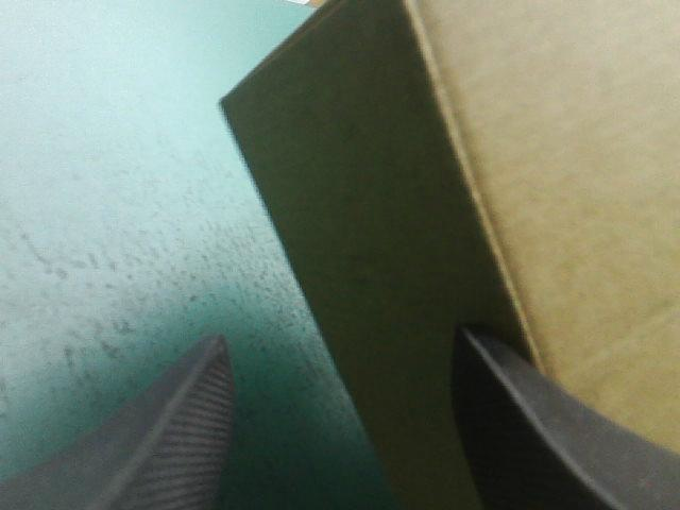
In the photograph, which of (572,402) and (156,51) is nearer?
(572,402)

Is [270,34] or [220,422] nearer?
[220,422]

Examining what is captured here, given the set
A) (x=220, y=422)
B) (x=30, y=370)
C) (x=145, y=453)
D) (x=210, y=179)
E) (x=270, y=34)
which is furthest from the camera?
(x=270, y=34)

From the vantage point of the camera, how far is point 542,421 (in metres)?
0.078

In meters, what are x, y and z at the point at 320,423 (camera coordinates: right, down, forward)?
(-0.011, 0.132, 0.357)

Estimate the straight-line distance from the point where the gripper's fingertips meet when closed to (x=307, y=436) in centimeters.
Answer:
24.9

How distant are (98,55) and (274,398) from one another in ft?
0.952

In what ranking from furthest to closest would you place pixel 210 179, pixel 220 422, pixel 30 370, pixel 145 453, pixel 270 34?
pixel 270 34
pixel 210 179
pixel 30 370
pixel 220 422
pixel 145 453

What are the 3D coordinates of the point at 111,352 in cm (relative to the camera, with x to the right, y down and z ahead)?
(-12.4, 6.9, 29.3)

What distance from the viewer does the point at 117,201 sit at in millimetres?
348

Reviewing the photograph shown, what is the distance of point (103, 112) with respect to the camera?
381 millimetres

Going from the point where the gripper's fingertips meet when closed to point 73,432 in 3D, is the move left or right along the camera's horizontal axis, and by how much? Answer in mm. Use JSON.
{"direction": "left", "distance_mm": 130}

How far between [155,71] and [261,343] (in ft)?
0.806

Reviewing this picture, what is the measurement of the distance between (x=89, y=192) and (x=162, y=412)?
0.291 metres

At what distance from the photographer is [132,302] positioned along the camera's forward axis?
0.317 m

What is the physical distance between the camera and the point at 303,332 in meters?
0.393

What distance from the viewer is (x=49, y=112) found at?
1.152ft

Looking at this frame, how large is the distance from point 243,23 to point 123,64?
0.201 metres

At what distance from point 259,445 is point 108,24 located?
0.350 meters

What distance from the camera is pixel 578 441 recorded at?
0.072m

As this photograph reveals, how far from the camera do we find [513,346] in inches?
4.26

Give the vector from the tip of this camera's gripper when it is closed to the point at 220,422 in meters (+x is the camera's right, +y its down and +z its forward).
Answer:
(-0.025, 0.008, -0.012)

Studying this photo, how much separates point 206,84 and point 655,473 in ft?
1.546

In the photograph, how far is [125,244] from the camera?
336 mm

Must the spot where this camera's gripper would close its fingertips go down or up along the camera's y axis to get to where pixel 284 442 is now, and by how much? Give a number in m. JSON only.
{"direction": "down", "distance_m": 0.103}

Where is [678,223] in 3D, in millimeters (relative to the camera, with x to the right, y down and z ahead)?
(77, -1, 119)
